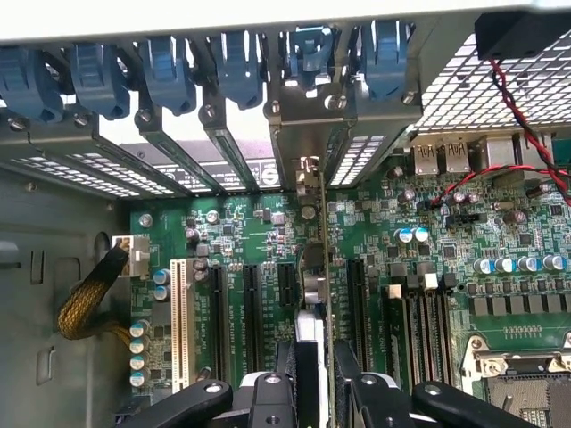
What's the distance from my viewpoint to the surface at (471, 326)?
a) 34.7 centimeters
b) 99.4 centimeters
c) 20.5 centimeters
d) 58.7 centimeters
c
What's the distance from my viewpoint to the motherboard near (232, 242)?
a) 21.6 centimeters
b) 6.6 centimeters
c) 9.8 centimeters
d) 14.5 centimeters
a
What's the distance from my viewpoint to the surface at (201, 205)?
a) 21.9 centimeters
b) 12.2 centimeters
a
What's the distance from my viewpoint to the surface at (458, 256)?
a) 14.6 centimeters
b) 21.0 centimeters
b
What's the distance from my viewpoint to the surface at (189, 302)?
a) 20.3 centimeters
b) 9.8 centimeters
a
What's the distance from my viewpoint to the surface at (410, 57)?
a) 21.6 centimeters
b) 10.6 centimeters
b
